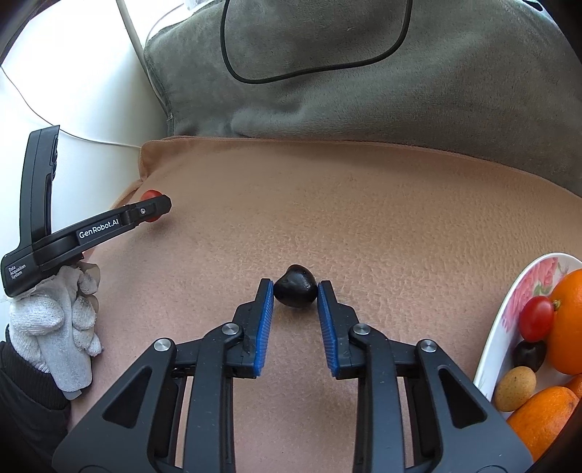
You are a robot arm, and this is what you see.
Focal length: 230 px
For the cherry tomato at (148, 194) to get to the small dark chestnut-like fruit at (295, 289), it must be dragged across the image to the right.
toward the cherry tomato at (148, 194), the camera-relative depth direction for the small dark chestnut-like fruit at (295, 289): farther
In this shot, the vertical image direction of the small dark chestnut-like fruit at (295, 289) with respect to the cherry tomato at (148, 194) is down.
